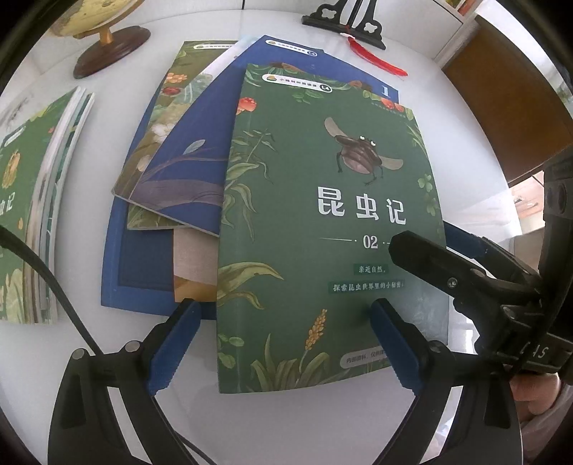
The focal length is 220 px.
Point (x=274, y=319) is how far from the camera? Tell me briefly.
9.9cm from the camera.

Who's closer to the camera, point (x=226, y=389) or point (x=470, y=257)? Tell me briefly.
It's point (x=226, y=389).

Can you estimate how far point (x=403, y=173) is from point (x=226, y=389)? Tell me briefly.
About 17.7cm, straight-line.

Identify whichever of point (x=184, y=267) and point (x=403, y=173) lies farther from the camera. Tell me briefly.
Point (x=403, y=173) is the more distant one.

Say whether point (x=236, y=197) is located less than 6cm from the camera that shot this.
no

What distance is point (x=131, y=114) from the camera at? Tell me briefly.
It's about 13.9cm away.

